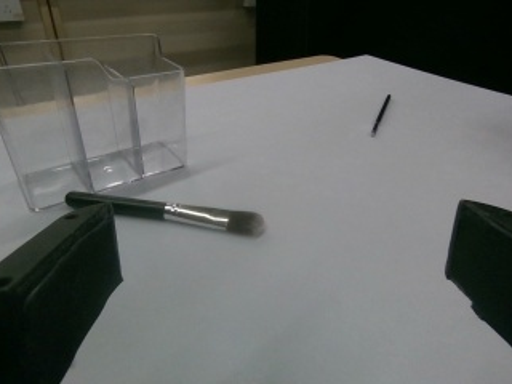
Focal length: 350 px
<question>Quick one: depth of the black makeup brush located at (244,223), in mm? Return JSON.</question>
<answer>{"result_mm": 238}</answer>
